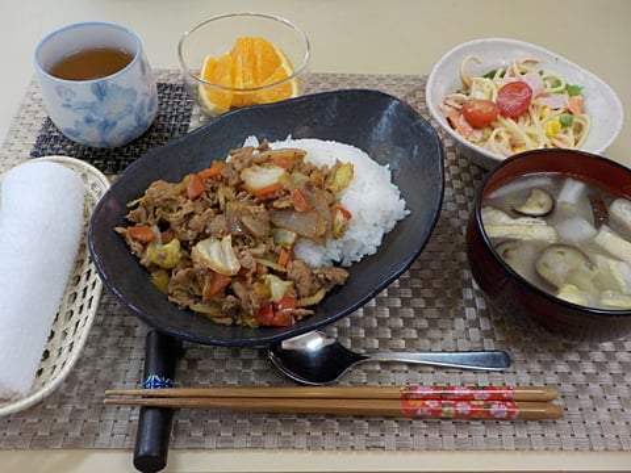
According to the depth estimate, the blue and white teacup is 0.557 m from the camera.
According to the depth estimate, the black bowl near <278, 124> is 0.579 m from the camera.
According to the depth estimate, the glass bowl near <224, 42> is 0.656 m from the camera.
